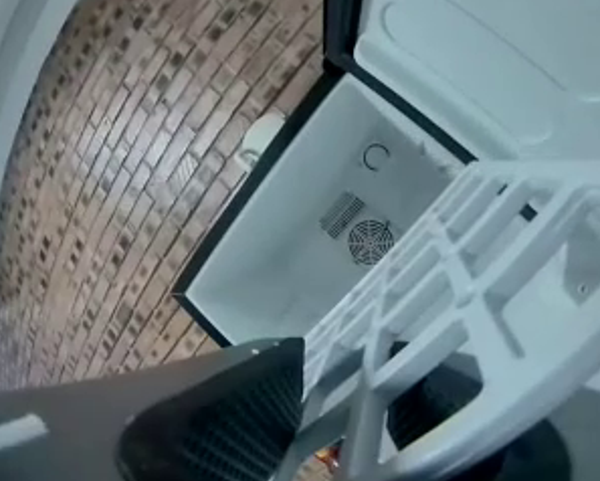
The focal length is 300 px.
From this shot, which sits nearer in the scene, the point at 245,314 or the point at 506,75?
the point at 506,75

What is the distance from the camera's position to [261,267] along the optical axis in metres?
0.586

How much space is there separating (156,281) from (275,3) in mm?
855

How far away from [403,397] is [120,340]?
1.205 meters

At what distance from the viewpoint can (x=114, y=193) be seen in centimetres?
91.1

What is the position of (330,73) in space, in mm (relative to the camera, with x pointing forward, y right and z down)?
(296, 29, -179)

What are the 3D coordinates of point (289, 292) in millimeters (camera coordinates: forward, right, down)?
(590, -20, 99)

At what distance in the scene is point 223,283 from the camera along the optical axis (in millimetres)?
481

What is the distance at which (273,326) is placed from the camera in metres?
0.492

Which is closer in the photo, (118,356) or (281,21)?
(281,21)

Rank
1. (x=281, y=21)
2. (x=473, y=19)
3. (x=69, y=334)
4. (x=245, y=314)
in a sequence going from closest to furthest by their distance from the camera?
(x=473, y=19)
(x=245, y=314)
(x=281, y=21)
(x=69, y=334)

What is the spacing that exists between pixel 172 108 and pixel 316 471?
3.878ft

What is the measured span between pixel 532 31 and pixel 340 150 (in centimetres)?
36.4

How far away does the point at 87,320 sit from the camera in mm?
1078

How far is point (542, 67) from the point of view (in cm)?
11.7

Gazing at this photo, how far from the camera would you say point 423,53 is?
179mm

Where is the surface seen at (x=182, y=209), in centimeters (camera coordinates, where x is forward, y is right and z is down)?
(83.1, -32.6, -8.1)

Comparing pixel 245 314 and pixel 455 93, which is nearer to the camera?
pixel 455 93

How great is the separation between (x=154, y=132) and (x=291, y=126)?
66.7cm

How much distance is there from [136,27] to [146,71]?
0.176 meters

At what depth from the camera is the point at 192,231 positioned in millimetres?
834

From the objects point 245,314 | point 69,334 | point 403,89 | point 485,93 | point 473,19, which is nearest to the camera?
point 473,19

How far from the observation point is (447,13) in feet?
0.448
